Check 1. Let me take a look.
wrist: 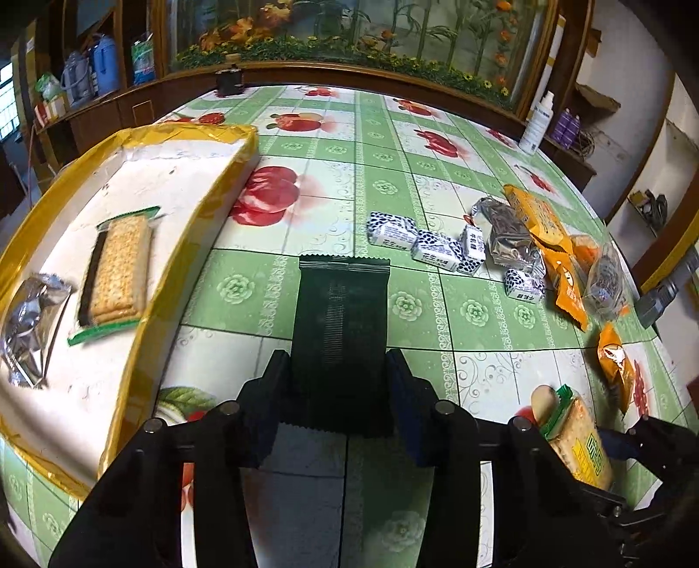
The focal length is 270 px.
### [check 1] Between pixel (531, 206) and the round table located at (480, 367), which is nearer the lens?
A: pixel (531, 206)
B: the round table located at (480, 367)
B: the round table located at (480, 367)

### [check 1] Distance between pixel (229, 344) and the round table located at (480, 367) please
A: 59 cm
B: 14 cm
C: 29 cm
B: 14 cm

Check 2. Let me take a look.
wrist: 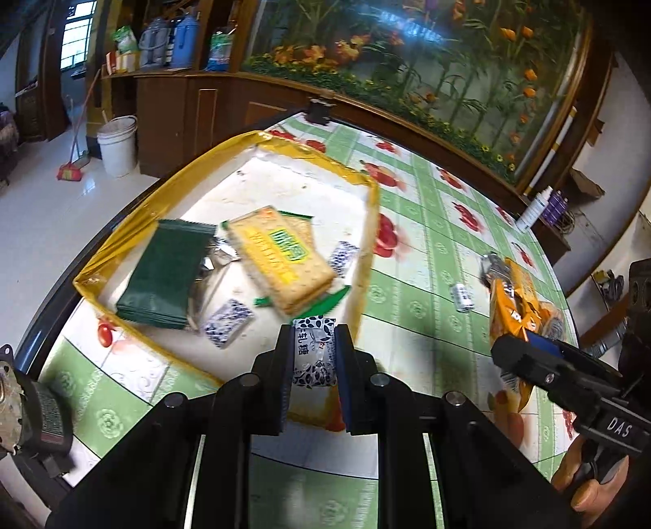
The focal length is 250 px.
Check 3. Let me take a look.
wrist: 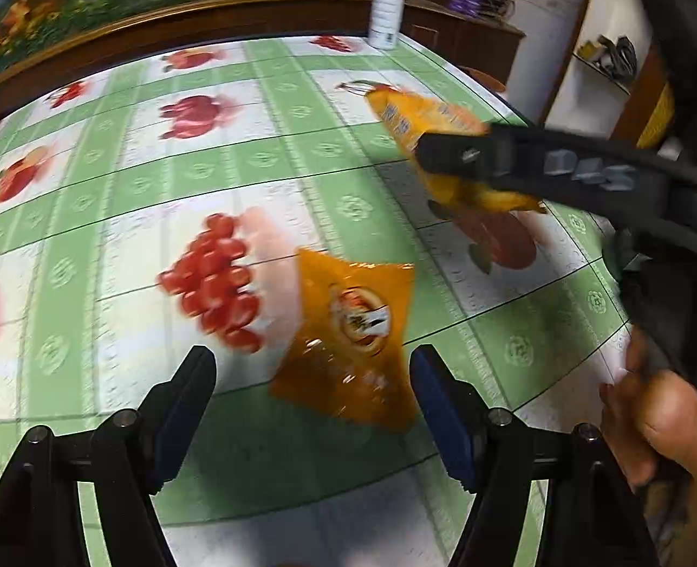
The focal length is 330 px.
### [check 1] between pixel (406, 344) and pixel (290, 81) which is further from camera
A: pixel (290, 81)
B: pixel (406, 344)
A: pixel (290, 81)

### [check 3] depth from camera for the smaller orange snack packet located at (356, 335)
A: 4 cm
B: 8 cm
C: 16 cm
C: 16 cm

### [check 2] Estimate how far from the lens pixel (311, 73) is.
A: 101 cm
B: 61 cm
A: 101 cm

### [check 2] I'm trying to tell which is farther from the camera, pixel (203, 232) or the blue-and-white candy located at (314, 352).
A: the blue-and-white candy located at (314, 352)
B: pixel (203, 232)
B: pixel (203, 232)

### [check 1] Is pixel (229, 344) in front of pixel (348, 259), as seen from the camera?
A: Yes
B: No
A: Yes

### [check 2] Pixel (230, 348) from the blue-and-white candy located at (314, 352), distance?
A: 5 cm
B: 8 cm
B: 8 cm

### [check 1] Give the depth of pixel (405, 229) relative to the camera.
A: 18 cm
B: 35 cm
A: 18 cm

